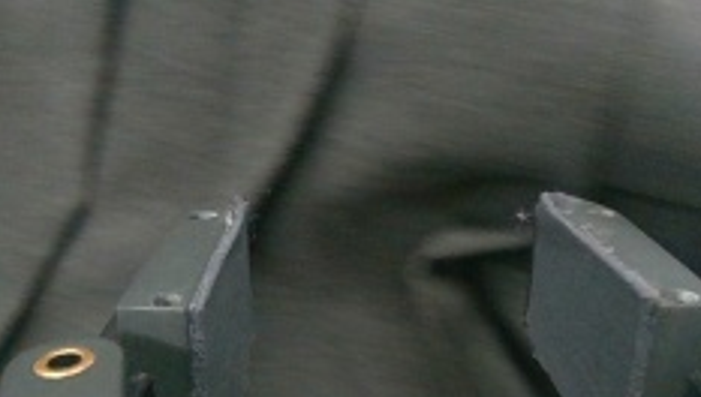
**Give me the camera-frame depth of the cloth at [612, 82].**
Around 139 millimetres.

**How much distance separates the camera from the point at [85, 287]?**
It's roughly 164 millimetres from the lens.

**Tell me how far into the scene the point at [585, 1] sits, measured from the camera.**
Close to 134 millimetres.

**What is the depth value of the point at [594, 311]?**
Roughly 90 millimetres.

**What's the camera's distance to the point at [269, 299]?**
That's 166 millimetres.

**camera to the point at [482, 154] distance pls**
Estimated at 146 millimetres.

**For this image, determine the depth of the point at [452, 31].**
Somewhere near 145 millimetres.

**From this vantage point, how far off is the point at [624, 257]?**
The point at [624, 257] sits about 88 millimetres away.

